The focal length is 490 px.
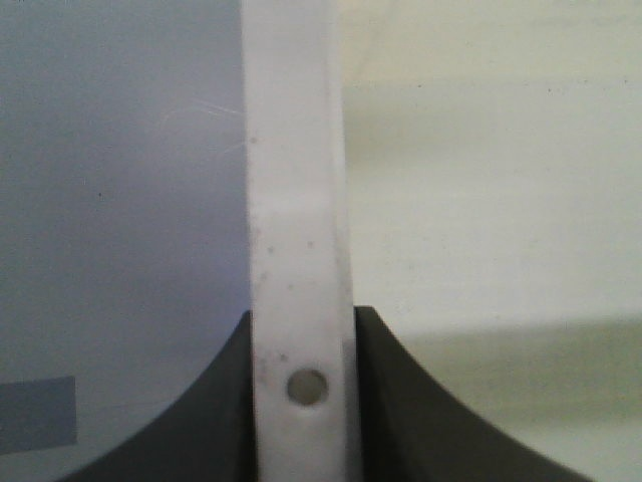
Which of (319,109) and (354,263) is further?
(354,263)

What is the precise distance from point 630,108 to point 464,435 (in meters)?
0.329

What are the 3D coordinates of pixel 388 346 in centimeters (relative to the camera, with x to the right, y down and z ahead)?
(1.5, 2.5, 9.5)

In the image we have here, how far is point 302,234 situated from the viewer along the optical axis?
0.285 feet

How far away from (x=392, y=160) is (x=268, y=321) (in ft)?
0.762

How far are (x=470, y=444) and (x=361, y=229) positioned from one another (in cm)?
24.1

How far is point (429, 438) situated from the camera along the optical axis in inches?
2.63

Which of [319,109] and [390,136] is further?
[390,136]

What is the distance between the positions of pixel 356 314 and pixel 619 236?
26.4 centimetres

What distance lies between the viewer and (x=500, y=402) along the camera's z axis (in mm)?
297

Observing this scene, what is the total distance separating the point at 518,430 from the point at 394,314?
0.329 feet

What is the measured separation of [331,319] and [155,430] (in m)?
0.032

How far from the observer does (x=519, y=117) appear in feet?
1.024

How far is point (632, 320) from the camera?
29.8cm

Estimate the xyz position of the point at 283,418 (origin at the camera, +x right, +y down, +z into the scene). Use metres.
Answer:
(-0.004, 0.033, 0.082)

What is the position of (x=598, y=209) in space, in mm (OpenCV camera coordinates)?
(179, -5, 309)

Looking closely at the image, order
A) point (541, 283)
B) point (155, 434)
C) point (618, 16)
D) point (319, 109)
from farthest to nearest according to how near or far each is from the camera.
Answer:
point (541, 283), point (618, 16), point (319, 109), point (155, 434)

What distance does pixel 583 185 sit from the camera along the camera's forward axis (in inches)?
12.38

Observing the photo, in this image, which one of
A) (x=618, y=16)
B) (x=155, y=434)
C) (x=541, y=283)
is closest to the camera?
(x=155, y=434)

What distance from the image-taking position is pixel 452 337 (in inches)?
11.80

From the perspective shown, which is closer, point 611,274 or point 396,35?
point 396,35

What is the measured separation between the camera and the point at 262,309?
8.6cm

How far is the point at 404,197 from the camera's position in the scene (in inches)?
11.84
